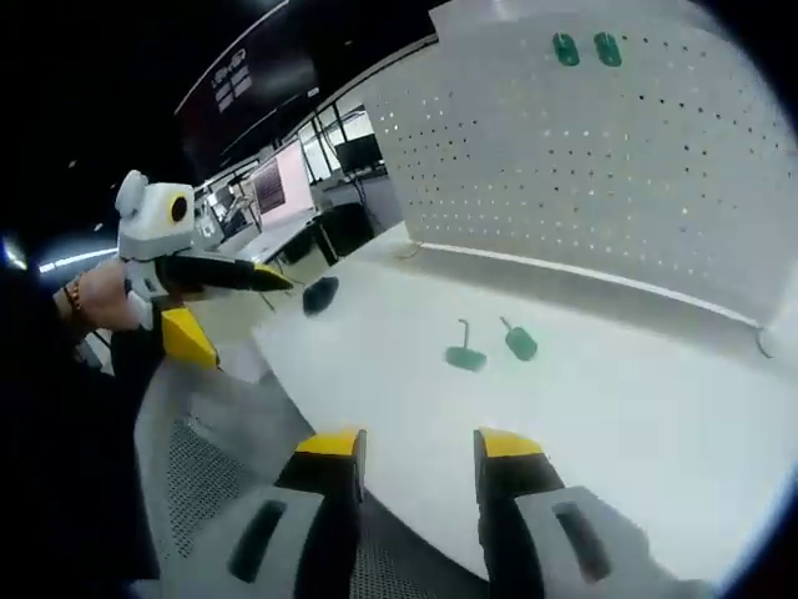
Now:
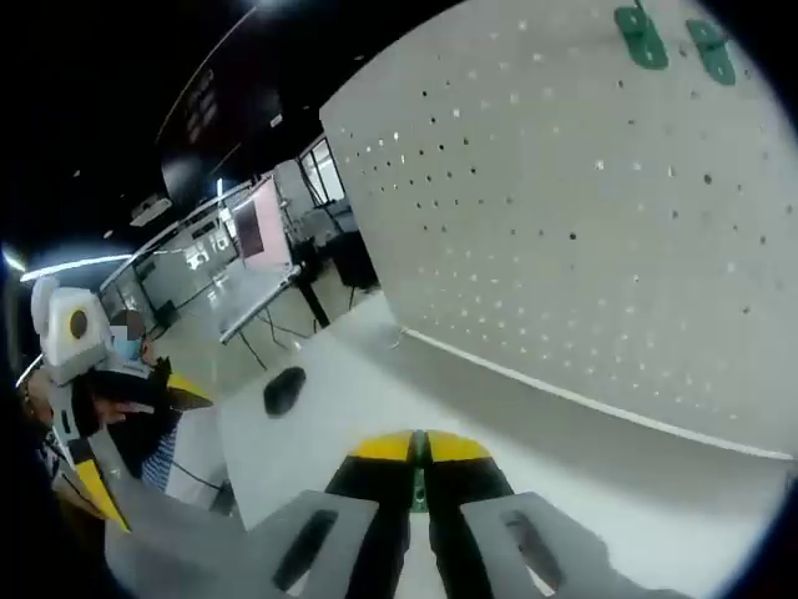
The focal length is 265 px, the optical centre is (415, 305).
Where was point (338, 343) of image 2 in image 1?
[362, 261]
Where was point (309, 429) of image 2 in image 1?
[350, 314]
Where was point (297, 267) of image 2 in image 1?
[319, 212]
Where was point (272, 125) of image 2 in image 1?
[309, 95]
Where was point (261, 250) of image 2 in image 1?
[282, 202]
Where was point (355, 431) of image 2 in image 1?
[392, 305]
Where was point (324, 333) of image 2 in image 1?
[347, 258]
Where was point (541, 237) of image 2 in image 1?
[516, 153]
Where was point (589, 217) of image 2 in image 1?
[541, 138]
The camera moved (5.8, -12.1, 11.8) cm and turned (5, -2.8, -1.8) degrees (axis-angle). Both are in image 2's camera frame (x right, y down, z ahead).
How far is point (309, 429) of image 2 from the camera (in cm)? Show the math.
Same point in image 1: (350, 314)
Lens distortion: too large to triangulate
Depth by eye ≈ 31.4 cm
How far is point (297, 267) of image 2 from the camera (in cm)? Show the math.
Same point in image 1: (319, 212)
Lens distortion: too large to triangulate
Depth by eye ≈ 58.4 cm
